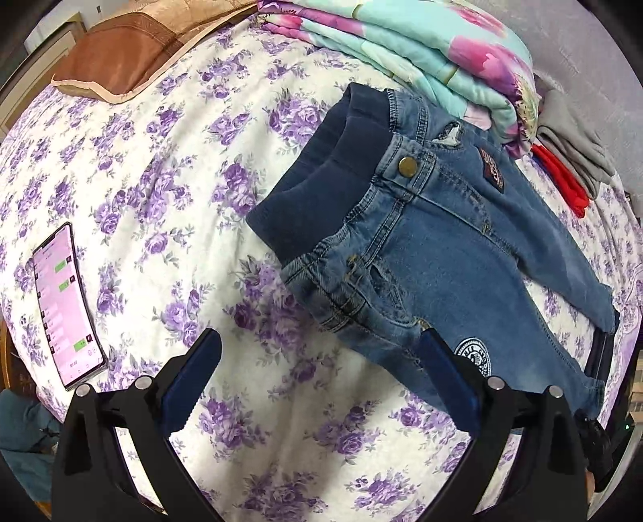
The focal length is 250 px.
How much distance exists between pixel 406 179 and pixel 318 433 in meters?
0.21

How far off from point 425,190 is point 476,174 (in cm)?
7.0

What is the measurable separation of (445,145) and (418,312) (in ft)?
0.51

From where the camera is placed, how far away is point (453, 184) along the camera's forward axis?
0.18 metres

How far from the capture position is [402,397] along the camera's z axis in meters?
0.17

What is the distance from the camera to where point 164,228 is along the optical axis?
16.4 centimetres

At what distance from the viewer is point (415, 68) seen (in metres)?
0.22

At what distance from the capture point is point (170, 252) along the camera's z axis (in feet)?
0.53

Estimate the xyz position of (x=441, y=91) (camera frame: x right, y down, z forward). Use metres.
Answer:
(0.151, -0.214, 0.221)

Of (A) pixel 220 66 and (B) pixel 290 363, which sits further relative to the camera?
(A) pixel 220 66

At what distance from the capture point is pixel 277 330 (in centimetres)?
16.7

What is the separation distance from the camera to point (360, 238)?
0.598 feet

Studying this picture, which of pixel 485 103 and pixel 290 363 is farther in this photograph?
pixel 485 103

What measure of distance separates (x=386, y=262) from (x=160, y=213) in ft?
0.61

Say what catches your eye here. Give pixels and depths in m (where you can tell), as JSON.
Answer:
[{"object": "brown pillow", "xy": [116, 51]}, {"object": "purple-flowered bedsheet", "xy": [160, 180], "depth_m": 0.170}]

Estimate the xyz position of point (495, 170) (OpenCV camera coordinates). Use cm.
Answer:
(19.2, -10.3, 20.4)

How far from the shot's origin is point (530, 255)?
8.12 inches
